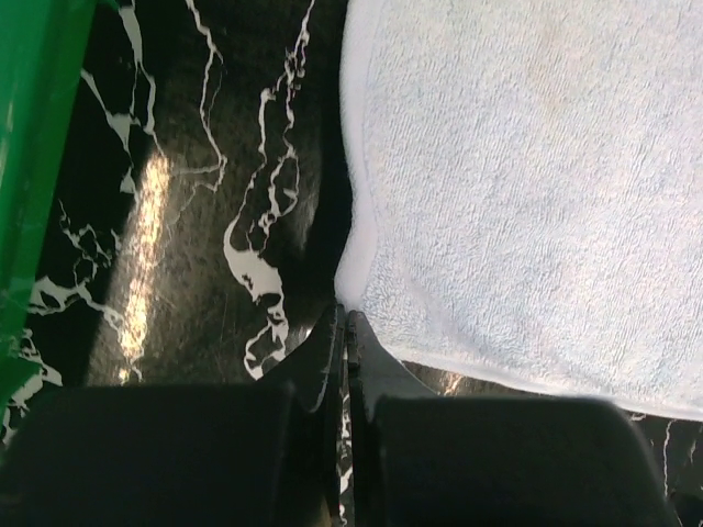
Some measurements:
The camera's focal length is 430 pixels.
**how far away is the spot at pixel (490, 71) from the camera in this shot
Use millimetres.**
about 169 millimetres

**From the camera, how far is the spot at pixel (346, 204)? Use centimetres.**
about 17.3 centimetres

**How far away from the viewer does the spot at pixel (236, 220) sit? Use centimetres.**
about 16.5 centimetres

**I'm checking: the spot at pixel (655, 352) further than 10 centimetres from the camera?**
yep

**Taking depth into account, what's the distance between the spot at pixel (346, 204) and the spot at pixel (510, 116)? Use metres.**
about 0.076 metres

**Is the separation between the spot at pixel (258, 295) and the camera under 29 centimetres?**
yep

